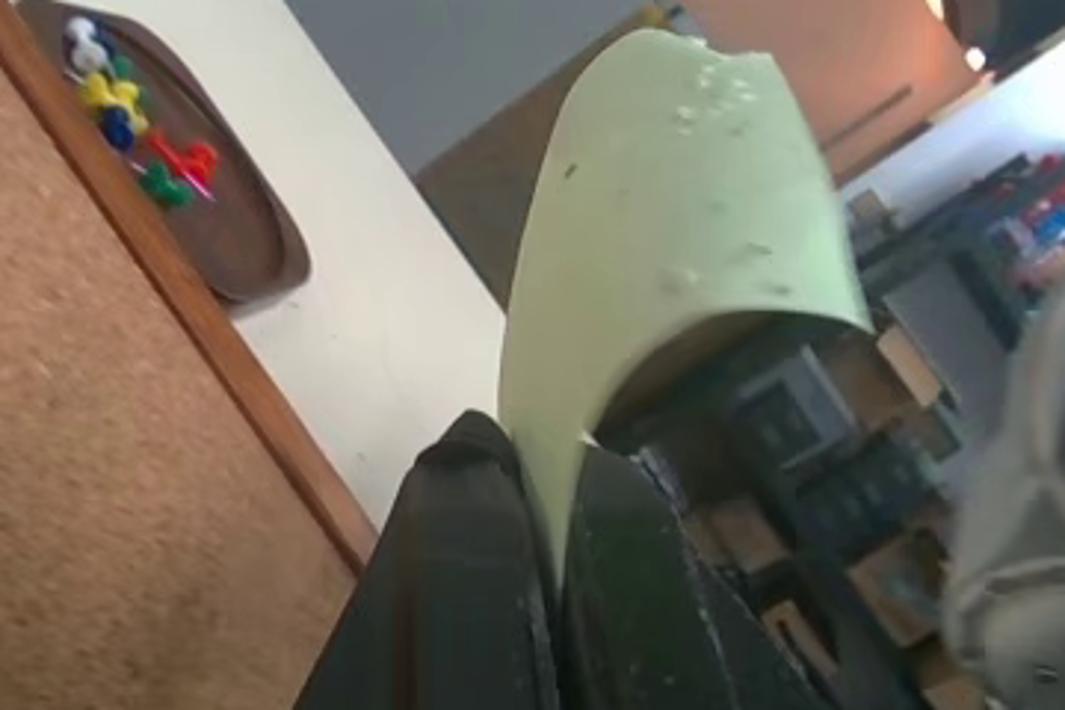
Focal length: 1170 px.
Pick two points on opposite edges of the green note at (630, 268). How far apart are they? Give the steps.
True span: about 2.9 cm
Edge pixels: (500, 368), (808, 133)
Apparent span = sqrt((808 - 500)^2 + (368 - 133)^2) = 387 px
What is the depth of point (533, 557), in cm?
7.7
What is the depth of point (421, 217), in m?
0.577
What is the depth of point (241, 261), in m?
0.299
